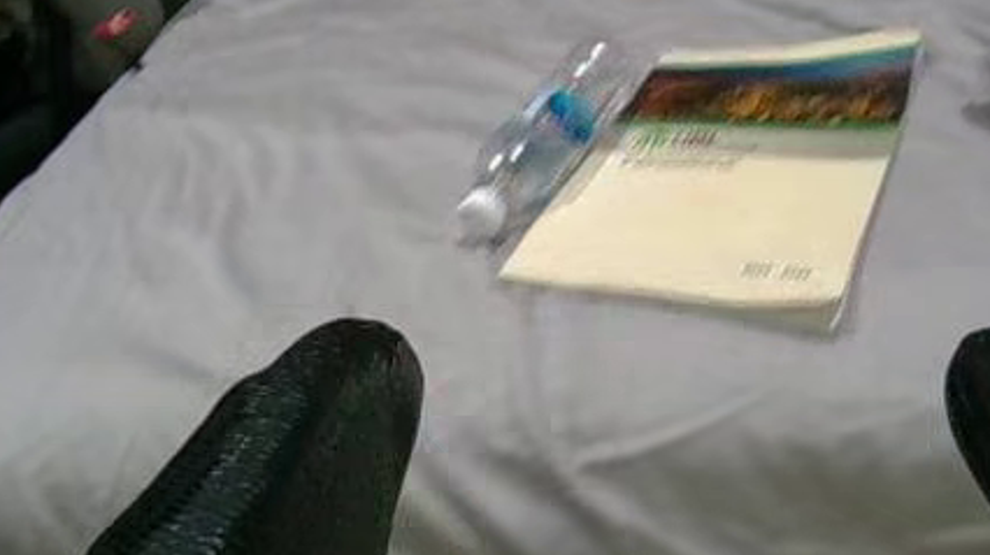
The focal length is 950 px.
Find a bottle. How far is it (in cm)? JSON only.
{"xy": [544, 142], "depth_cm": 59.8}
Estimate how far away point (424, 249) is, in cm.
57.7
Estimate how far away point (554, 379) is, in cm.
48.5
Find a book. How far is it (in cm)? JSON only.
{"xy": [730, 189], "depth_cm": 56.3}
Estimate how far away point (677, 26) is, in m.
0.753
